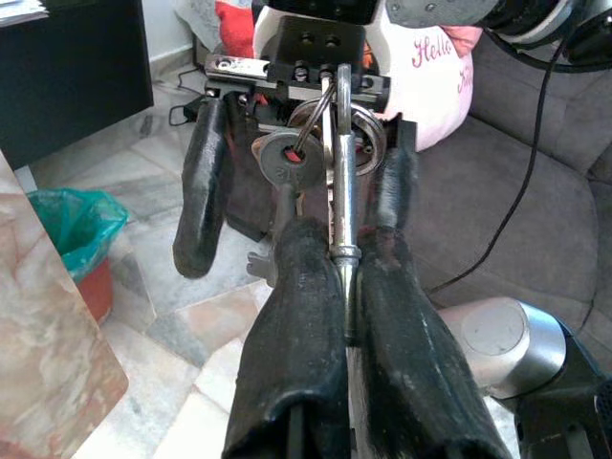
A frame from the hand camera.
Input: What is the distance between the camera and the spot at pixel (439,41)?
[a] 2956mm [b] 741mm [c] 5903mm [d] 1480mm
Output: [b]
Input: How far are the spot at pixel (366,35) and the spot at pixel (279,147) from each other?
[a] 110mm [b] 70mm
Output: [b]
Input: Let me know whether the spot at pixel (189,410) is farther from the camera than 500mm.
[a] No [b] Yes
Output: [b]
